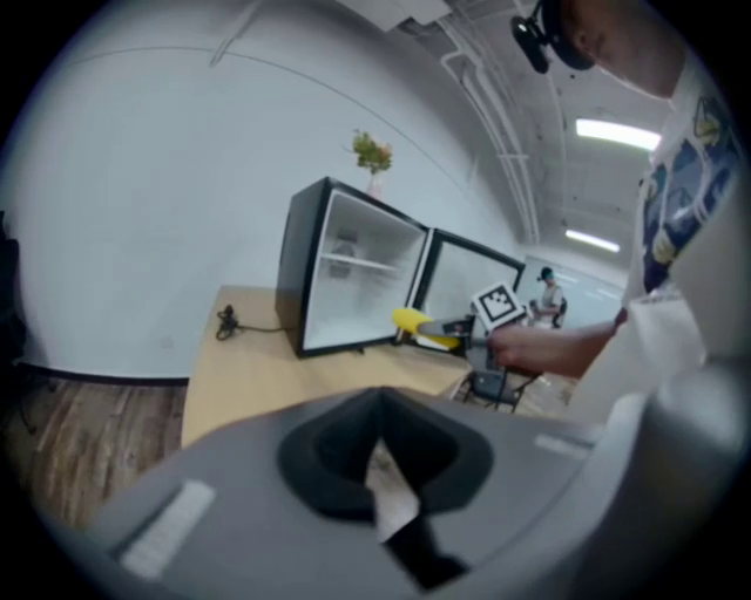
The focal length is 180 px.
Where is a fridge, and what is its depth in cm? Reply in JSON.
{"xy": [426, 263], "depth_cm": 60.0}
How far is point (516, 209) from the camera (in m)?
3.55
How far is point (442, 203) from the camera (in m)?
1.72
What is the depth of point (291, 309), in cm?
47.2
